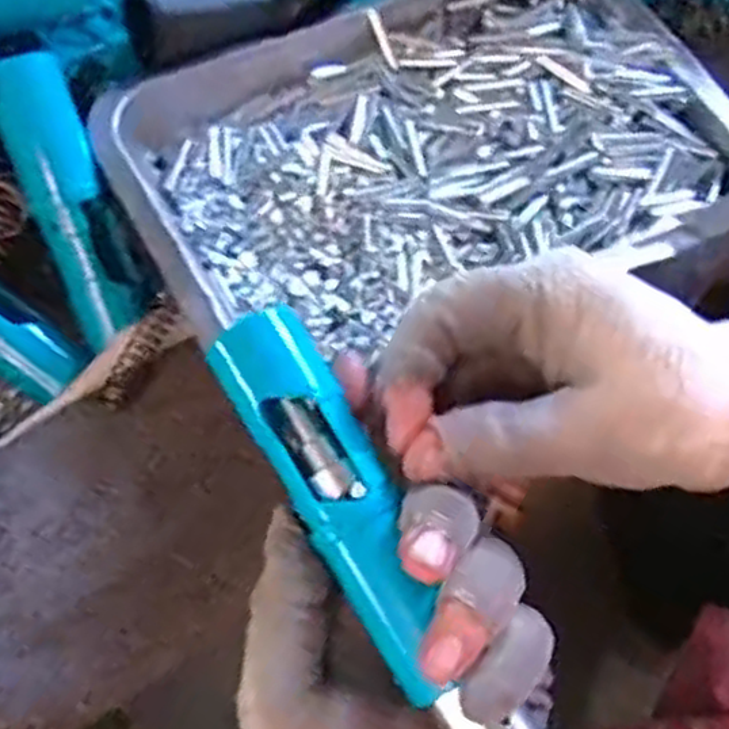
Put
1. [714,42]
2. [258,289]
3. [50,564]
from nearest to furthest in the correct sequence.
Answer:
[50,564] → [258,289] → [714,42]

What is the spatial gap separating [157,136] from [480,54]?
0.150 metres

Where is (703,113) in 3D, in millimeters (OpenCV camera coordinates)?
(150, -110, 410)

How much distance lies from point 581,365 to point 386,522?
72 mm

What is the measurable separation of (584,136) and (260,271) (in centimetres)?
15.4

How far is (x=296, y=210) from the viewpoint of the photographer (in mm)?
405

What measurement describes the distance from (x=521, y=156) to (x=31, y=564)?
0.257 metres

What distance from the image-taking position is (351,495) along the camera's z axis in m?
0.261

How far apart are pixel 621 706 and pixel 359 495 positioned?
75.2 centimetres

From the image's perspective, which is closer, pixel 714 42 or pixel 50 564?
pixel 50 564

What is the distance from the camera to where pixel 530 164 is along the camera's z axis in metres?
0.409

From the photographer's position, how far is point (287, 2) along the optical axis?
17.30 inches

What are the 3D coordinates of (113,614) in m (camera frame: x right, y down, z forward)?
(-0.092, 0.093, 0.350)

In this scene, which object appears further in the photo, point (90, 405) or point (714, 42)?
point (714, 42)

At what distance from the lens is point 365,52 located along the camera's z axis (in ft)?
1.458

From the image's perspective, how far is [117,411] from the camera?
373 mm

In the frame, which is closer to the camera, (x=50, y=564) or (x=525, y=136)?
(x=50, y=564)

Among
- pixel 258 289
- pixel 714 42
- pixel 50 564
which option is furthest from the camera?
pixel 714 42

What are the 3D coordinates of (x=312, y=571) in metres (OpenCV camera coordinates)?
(-0.014, 0.058, 0.262)

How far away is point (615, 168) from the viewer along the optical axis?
406mm

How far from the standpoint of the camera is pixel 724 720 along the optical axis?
50.2 cm

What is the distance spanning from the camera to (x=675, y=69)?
0.420m

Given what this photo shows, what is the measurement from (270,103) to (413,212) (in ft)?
0.290
